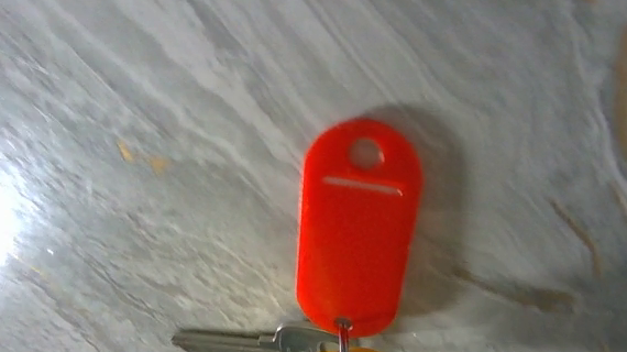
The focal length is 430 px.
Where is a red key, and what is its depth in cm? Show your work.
Location: (362, 176)
Endpoints: (300, 216), (410, 236)
Size in the image = √((410 − 300)² + (236 − 216)²) = 112 px
Actual size ≈ 2.1 cm
Depth = focal length × actual size / size in the image = 430 × 2.1 / 112 = 8.1 cm
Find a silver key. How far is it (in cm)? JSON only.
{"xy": [298, 341], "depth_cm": 10.6}
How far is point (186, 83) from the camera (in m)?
0.08
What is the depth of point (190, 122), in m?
0.08
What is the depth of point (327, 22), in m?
0.07
